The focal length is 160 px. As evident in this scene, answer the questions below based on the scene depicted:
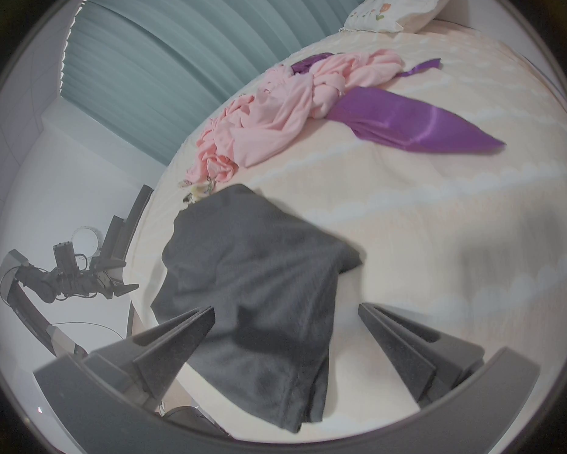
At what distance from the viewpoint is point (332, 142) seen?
15.9cm

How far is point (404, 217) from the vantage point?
0.091 meters

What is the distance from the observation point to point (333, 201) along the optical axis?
12.9 cm

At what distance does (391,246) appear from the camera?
0.295 ft

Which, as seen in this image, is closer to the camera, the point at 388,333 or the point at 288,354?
the point at 388,333

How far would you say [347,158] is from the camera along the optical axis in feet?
0.455

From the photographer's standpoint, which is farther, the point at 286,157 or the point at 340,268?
the point at 286,157

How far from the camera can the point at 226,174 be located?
260 millimetres

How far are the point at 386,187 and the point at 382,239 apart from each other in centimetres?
4.2

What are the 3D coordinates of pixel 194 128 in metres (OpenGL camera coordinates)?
(-1.073, 1.190, -1.559)

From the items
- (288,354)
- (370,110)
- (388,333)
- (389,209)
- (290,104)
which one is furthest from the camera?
(290,104)

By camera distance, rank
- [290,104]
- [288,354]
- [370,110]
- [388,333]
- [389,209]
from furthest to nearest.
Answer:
[290,104], [370,110], [389,209], [288,354], [388,333]

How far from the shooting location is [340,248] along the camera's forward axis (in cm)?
9.1

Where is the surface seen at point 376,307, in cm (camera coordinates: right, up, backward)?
(5.4, -4.6, -7.7)

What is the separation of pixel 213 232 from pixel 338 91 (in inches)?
8.62

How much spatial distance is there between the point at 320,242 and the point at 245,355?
3.74 inches

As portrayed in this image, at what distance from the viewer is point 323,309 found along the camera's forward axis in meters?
0.086

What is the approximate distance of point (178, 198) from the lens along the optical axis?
1.440 feet

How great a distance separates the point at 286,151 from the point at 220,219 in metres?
0.124

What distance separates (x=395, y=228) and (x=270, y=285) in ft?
0.303

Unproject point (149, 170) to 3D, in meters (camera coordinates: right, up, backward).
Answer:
(-2.127, 0.910, -1.943)

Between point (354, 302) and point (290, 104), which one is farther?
point (290, 104)

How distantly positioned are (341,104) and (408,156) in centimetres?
10.4
